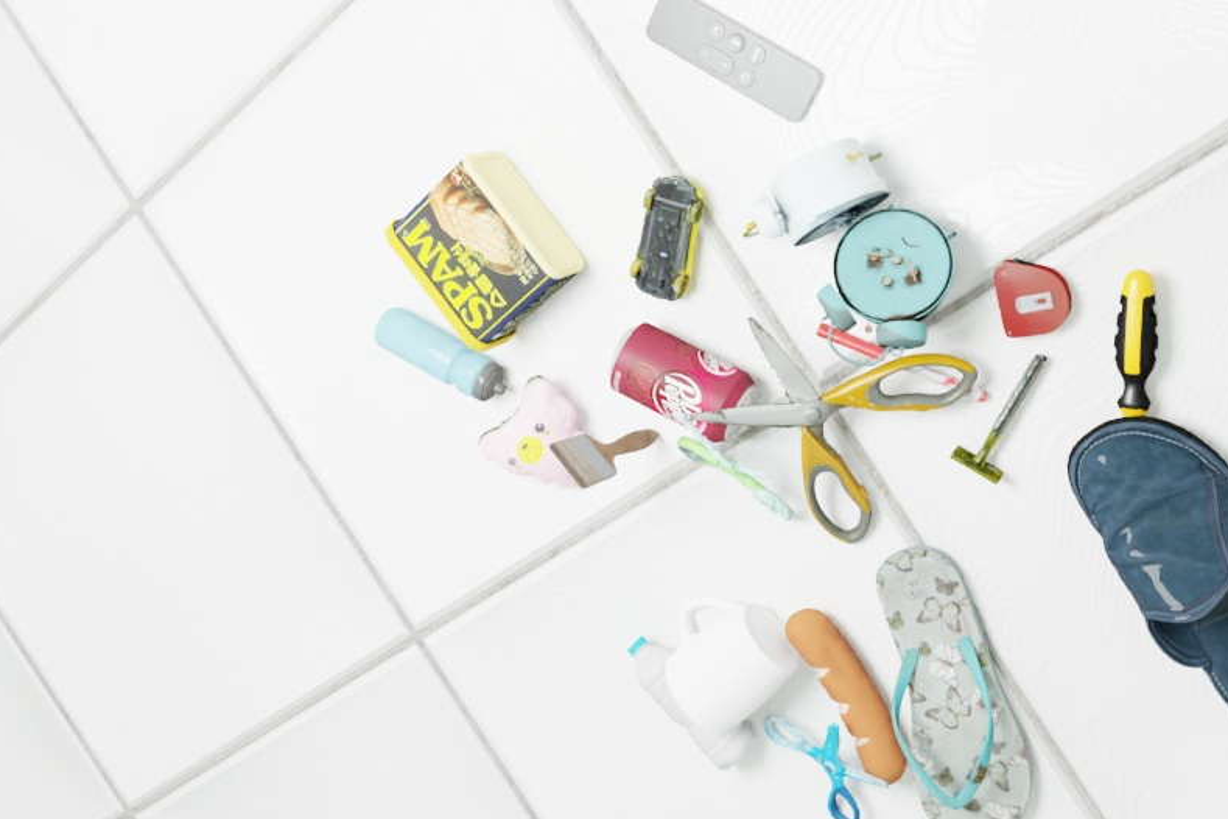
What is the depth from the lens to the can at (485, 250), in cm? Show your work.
Opposite edges: (436, 183), (534, 311)
Actual size across the line of sight: about 13.6 cm
Apparent size = sqrt((534 - 436)^2 + (311 - 183)^2) = 161 px
Focal length: about 1430 px
Depth = focal length * actual size / apparent size = 1430 * 13.6 / 161 = 120.8 cm
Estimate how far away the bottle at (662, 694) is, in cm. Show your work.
Opposite edges: (634, 642), (742, 758)
Actual size across the line of sight: about 14.0 cm
Apparent size = sqrt((742 - 634)^2 + (758 - 642)^2) = 158 px
Depth = focal length * actual size / apparent size = 1430 * 14.0 / 158 = 126.7 cm
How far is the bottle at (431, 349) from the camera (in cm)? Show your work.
Opposite edges: (379, 319), (503, 390)
Actual size across the line of sight: about 12.8 cm
Apparent size = sqrt((503 - 379)^2 + (390 - 319)^2) = 143 px
Depth = focal length * actual size / apparent size = 1430 * 12.8 / 143 = 128.0 cm
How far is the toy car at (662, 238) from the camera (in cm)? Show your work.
Opposite edges: (681, 176), (656, 298)
Actual size across the line of sight: about 10.0 cm
Apparent size = sqrt((681 - 656)^2 + (298 - 176)^2) = 125 px
Depth = focal length * actual size / apparent size = 1430 * 10.0 / 125 = 114.4 cm
